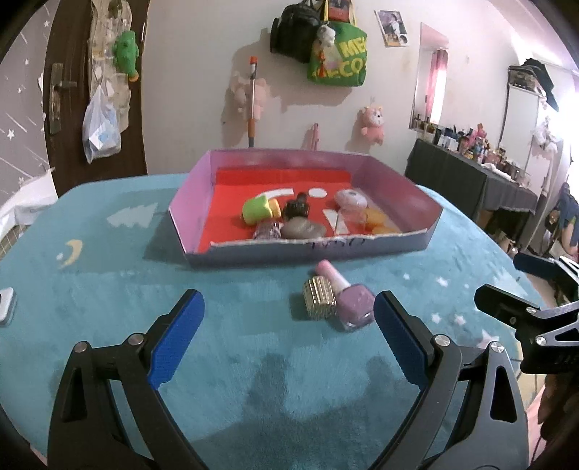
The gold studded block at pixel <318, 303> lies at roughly 6.7 inches from the camera.
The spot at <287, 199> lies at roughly 14.3 inches from the camera.
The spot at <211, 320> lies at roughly 6.7 inches from the camera.
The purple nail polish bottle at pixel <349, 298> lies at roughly 7.0 inches from the camera.
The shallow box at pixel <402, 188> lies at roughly 12.8 inches from the camera.
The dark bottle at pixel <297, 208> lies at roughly 11.8 inches from the camera.
